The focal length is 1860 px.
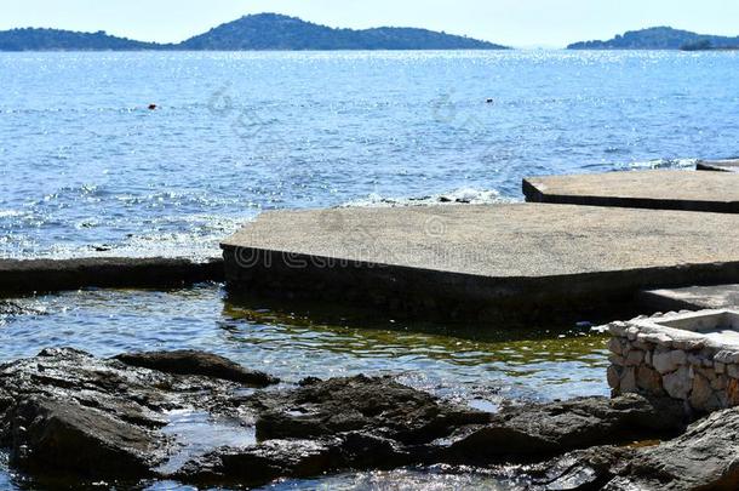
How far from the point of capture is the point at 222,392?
14.8 metres

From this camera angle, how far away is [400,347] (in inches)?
694

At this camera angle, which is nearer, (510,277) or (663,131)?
(510,277)

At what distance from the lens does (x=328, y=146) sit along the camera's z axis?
5625cm

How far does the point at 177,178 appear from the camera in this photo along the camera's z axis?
43098 millimetres

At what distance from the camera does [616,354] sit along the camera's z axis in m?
13.9

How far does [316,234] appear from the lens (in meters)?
21.9

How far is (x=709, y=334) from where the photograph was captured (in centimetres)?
1405

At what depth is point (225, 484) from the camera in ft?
40.4

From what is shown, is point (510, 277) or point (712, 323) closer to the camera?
point (712, 323)

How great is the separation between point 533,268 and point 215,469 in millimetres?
7185

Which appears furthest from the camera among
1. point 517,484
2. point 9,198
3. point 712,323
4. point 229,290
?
point 9,198

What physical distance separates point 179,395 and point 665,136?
165 feet

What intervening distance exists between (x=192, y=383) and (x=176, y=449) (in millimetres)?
2044

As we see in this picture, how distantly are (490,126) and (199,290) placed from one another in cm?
4858

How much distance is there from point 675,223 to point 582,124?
49.2m

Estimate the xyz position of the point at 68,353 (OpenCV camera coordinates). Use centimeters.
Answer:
(-247, 88, 1523)

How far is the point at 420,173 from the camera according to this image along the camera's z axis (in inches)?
1707

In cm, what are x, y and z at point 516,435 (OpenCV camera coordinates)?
(98, 127, 1240)

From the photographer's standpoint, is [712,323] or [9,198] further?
[9,198]

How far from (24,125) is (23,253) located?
152ft

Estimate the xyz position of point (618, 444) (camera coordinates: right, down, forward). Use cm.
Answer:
(170, 136, 1267)

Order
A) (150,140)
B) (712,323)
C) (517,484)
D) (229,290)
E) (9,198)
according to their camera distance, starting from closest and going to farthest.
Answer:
(517,484), (712,323), (229,290), (9,198), (150,140)
